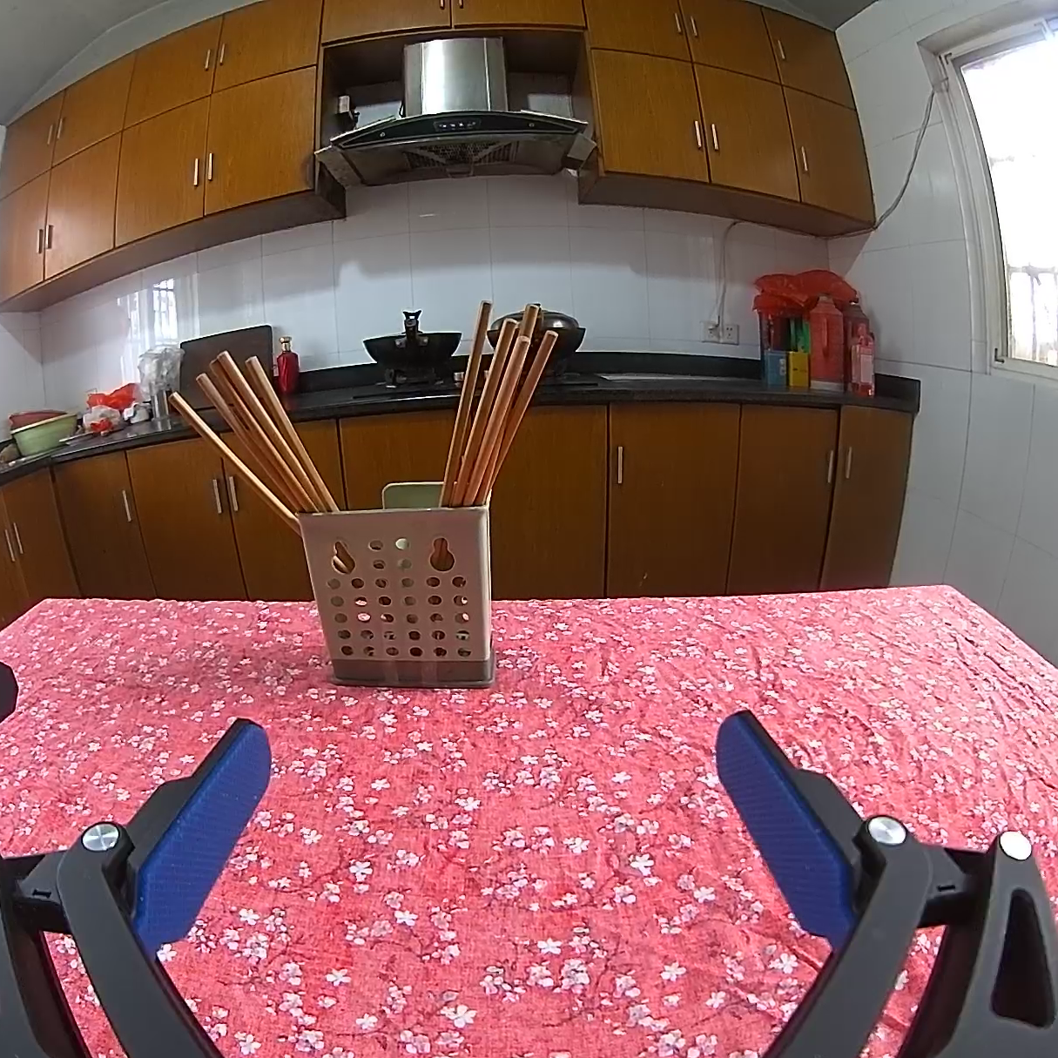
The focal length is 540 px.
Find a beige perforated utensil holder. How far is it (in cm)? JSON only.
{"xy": [400, 579], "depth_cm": 36.5}
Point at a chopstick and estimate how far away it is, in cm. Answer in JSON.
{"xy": [459, 430], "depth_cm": 31.6}
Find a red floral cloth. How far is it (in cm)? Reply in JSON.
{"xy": [512, 906], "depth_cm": 22.0}
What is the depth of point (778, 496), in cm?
152.1
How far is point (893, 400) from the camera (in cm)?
139.6
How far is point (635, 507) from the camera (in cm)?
153.0
